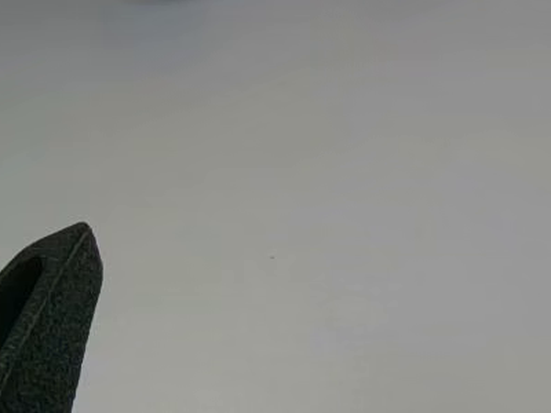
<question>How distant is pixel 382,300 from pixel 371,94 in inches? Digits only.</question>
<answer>5.5</answer>
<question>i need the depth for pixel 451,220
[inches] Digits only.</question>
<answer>13.1</answer>
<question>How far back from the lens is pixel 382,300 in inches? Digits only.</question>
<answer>12.0</answer>
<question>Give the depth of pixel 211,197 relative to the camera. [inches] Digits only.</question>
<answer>14.5</answer>
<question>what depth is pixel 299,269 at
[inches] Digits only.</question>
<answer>12.8</answer>
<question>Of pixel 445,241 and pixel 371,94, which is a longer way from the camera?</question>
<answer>pixel 371,94</answer>
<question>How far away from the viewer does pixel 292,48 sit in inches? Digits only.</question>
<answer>18.2</answer>
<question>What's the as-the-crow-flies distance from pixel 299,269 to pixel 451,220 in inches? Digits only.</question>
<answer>2.4</answer>
